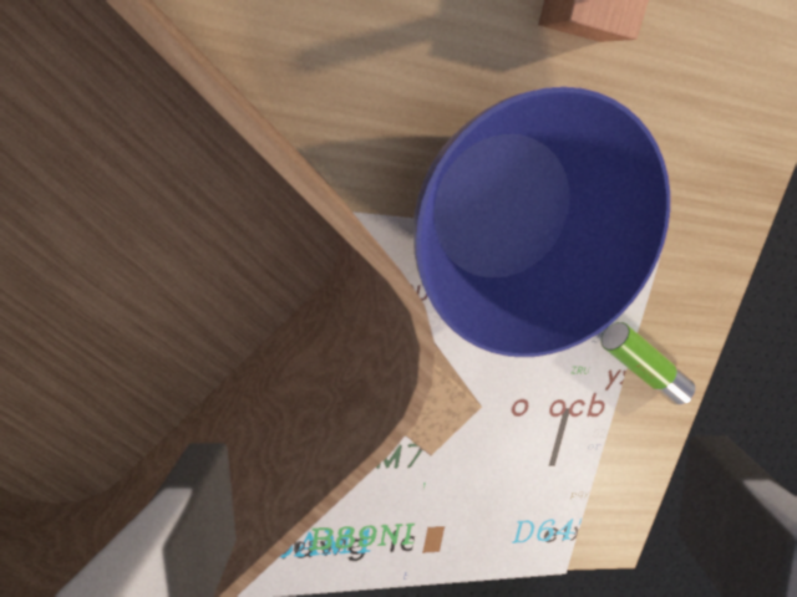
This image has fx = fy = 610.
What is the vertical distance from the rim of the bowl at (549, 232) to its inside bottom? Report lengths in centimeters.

4.6

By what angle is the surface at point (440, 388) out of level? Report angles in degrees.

0

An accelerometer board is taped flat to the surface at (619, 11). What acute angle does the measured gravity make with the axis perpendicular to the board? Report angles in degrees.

0

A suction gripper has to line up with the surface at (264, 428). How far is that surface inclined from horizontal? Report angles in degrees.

90

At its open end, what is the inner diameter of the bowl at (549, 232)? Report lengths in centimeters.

10.9

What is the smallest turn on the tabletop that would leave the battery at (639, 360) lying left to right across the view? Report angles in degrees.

40

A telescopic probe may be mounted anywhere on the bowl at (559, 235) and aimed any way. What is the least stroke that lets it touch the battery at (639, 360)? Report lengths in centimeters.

5.2

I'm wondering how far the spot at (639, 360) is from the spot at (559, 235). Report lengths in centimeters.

8.7

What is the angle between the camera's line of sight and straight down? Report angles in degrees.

25

